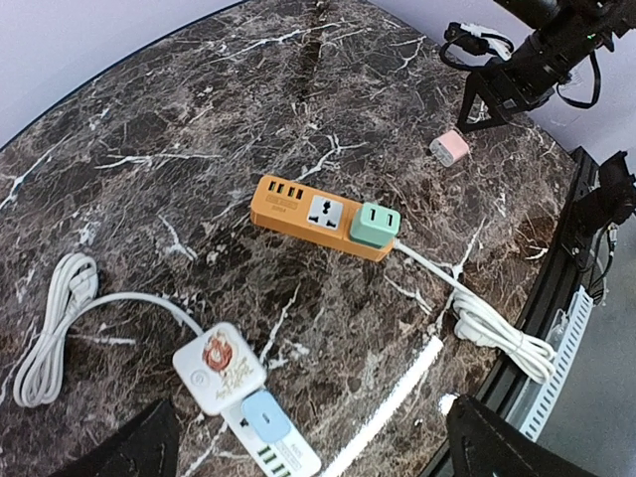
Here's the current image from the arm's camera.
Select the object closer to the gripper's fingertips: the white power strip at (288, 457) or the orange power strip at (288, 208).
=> the white power strip
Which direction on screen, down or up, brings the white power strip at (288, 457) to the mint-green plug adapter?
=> up
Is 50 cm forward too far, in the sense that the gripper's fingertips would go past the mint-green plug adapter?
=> yep
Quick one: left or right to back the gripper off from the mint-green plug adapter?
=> left
